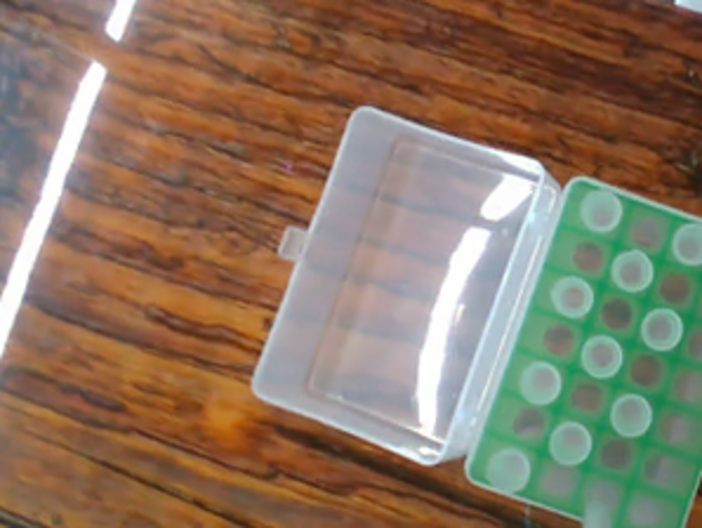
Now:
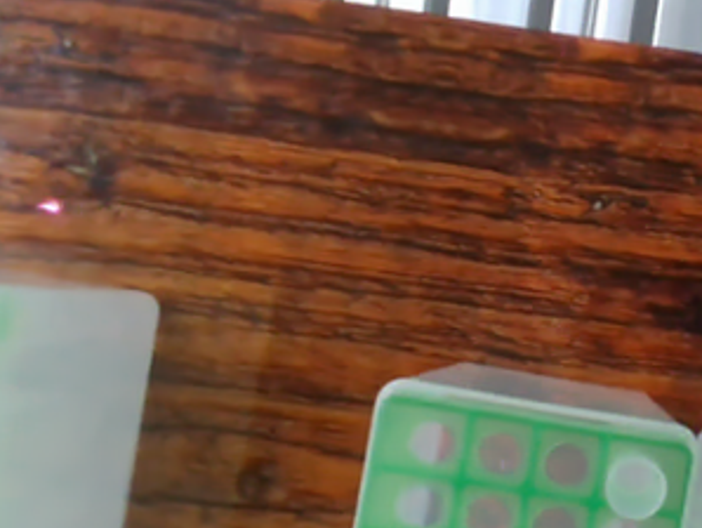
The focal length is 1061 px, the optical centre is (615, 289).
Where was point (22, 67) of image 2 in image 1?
[655, 84]
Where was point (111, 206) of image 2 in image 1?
[701, 197]
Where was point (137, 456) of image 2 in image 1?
hidden
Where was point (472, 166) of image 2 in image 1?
out of view
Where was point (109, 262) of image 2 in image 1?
hidden
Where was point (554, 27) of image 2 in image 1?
out of view
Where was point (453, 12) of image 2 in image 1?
out of view
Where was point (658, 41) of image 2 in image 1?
out of view
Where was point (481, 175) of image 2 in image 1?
out of view
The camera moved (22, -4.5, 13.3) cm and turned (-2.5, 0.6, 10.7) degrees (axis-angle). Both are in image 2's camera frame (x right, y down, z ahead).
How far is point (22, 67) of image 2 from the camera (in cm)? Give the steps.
In image 1: (655, 84)
Lens distortion: small
Without the rotation = (655, 84) rotated by (2.5, -0.6, -10.7) degrees = (601, 33)
Parallax in x = 601 − 22 = 579 px
Pixels from centre = 601 − 615 = -14 px
Depth = (focal length × move right − pixels from centre × move ahead) ÷ parallax = (1061 × 22 − (-14) × 13.3) ÷ 579 = (23342 − (-186.2)) ÷ 579 = 23528.2 ÷ 579 = 40.6 cm
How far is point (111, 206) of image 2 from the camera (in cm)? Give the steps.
In image 1: (701, 197)
Lens distortion: small
Without the rotation = (701, 197) rotated by (2.5, -0.6, -10.7) degrees = (667, 137)
Parallax in x = 667 − 111 = 556 px
Pixels from centre = 667 − 615 = 52 px
Depth = (focal length × move right − pixels from centre × move ahead) ÷ parallax = (1061 × 22 − 52 × 13.3) ÷ 556 = (23342 − 691.6) ÷ 556 = 22650.4 ÷ 556 = 40.7 cm
